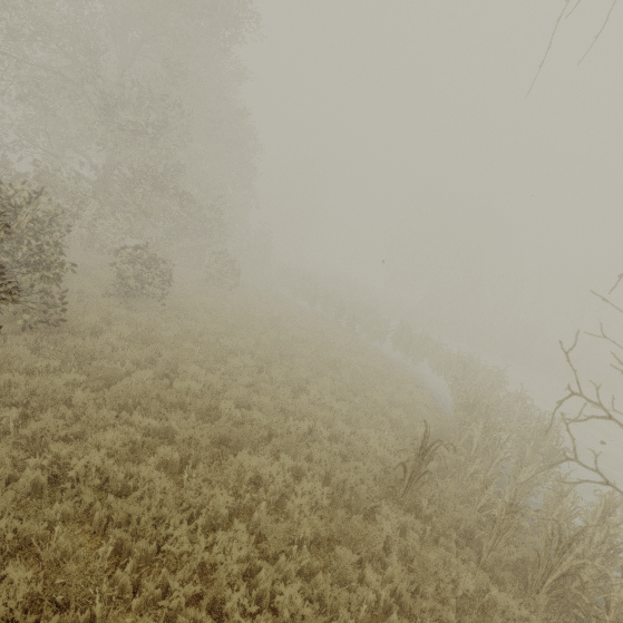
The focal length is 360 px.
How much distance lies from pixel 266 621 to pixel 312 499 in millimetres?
2128

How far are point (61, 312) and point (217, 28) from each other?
542 inches

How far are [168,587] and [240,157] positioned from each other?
28.6 m

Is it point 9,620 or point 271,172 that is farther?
point 271,172

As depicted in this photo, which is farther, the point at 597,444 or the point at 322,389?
the point at 597,444

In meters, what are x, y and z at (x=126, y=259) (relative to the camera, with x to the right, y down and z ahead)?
(-6.67, -1.88, 13.26)

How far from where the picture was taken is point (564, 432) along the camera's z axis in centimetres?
1692

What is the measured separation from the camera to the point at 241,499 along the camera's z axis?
19.7 ft

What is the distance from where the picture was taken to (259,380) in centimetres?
1036

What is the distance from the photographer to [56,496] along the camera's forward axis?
5097 mm

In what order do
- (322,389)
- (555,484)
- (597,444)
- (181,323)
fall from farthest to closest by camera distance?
1. (597,444)
2. (181,323)
3. (322,389)
4. (555,484)

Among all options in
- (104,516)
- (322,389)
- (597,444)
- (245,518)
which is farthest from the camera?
(597,444)

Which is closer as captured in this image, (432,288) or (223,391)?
(223,391)

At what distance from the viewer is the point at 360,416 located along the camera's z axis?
9.96 m

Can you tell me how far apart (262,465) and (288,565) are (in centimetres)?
203

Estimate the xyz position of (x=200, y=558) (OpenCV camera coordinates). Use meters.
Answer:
(-1.35, 3.02, 4.34)

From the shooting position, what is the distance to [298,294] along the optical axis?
2693 centimetres

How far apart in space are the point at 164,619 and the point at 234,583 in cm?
89

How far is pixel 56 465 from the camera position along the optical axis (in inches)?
209

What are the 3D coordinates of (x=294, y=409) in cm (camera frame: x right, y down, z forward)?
(-42, 256, 923)

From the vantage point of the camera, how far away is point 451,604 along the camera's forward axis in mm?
5129
